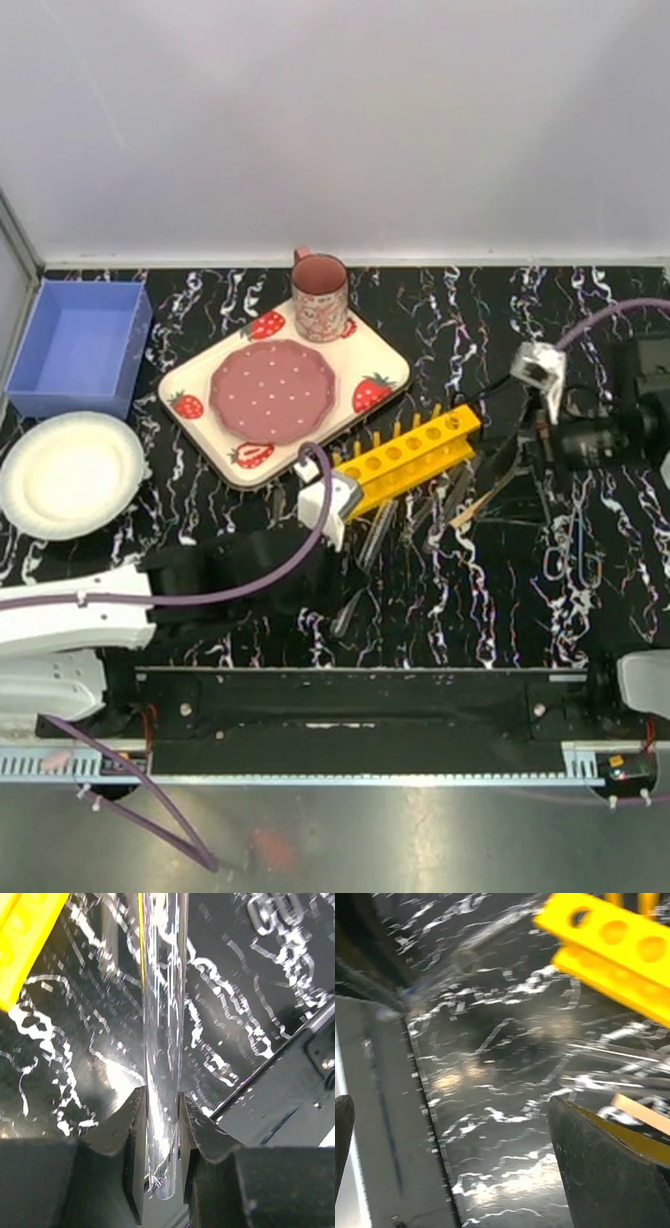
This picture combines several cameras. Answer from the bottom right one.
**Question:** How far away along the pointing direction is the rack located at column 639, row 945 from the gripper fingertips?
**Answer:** 14.8 cm.

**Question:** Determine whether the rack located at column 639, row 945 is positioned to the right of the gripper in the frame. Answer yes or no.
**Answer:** Yes.

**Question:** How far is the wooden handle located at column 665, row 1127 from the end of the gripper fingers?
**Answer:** 24.0 cm.

